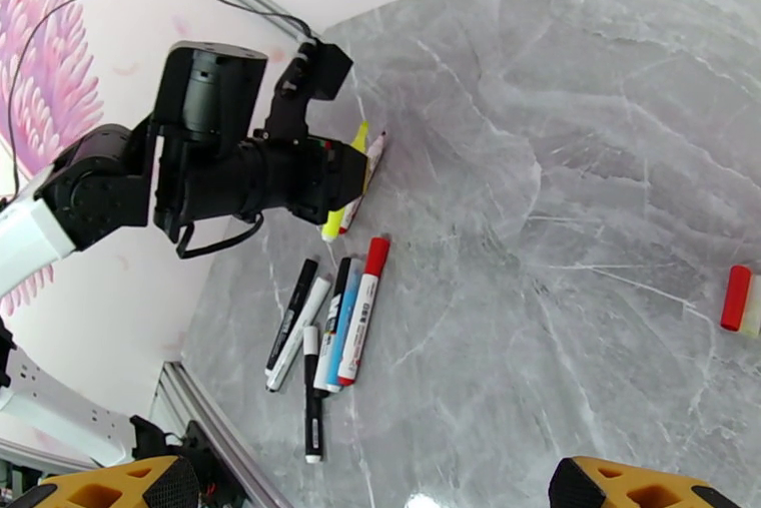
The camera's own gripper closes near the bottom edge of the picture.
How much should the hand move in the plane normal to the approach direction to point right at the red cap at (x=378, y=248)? right 0.6 cm, then down 7.9 cm
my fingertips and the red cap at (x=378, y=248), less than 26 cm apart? no
